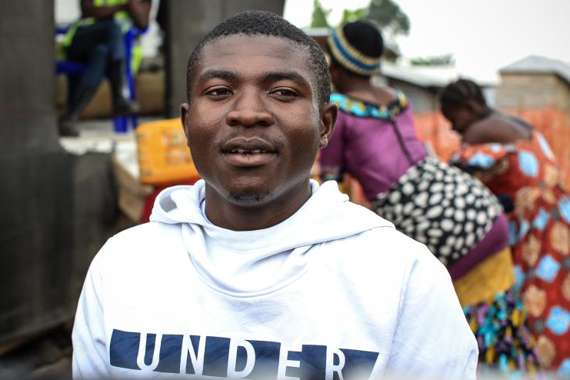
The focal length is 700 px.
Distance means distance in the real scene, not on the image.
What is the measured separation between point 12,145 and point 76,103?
162 centimetres

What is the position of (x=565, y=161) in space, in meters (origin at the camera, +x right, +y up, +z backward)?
(3.71, 0.37, -9.36)

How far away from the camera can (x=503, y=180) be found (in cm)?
370

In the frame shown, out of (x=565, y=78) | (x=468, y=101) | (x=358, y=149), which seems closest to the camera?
(x=358, y=149)

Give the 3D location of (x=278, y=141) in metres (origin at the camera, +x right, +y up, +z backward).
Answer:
(-0.01, 0.09, -1.27)

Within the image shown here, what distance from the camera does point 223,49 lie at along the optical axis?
134 cm

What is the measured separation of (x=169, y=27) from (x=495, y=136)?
137 inches

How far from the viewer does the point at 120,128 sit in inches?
242

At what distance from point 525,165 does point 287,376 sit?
2.82m

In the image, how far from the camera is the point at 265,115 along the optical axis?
126 cm

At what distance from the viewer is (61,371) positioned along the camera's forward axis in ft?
14.1

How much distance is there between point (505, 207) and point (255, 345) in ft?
9.22

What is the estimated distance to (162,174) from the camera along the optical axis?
149 inches

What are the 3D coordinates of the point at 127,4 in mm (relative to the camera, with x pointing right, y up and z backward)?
(-1353, 1593, -5932)

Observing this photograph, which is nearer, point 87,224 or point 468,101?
point 468,101

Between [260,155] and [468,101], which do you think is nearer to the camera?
[260,155]

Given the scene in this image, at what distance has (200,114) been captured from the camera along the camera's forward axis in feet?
4.35

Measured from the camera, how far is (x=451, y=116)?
406 cm

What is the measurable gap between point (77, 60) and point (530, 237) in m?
3.99

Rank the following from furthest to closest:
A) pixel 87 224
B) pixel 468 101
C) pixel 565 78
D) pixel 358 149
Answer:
pixel 565 78, pixel 87 224, pixel 468 101, pixel 358 149

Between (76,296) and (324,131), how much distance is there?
151 inches

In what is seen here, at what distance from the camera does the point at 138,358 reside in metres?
1.23

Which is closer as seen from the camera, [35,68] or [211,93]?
[211,93]
